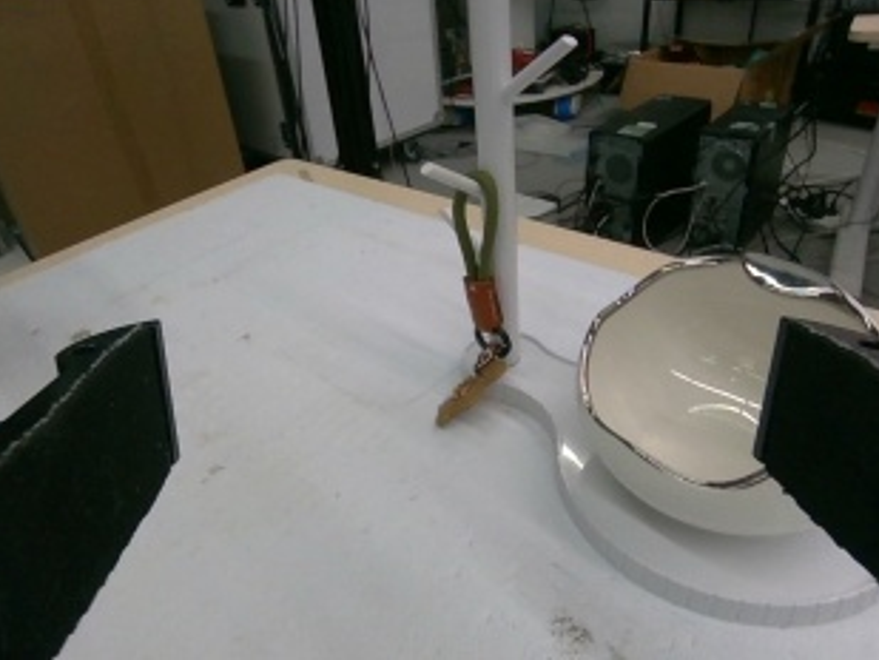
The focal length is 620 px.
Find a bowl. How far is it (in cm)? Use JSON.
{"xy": [681, 339], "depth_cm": 32.4}
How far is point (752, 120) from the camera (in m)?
1.673
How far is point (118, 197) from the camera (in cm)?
189.3
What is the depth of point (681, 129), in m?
1.767
